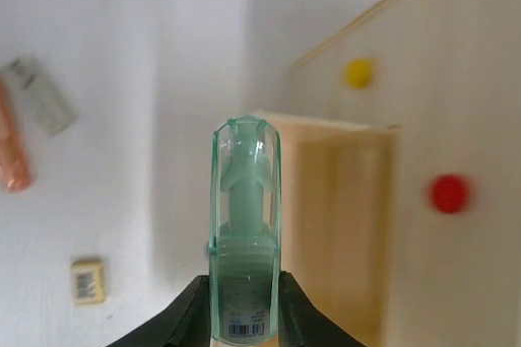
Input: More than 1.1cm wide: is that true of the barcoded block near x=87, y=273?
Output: Yes.
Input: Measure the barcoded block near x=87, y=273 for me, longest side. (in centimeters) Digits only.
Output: 3.4
